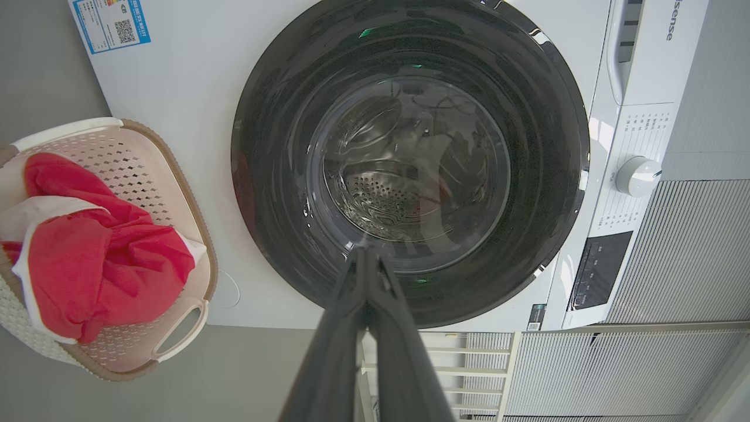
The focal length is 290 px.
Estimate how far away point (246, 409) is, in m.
0.731
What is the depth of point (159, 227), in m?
0.381
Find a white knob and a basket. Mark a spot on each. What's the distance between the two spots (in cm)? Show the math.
White knob: at (639, 174), depth ≈ 34.9 cm
Basket: at (110, 144), depth ≈ 34.5 cm
Difference across the image ≈ 66.7 cm
Depth difference = 34.9 - 34.5 = 0.4 cm
Distance = sqrt(difference across the image^2 + depth difference^2) = sqrt(66.7^2 + 0.4^2) = 66.7 cm
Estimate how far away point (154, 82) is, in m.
0.374
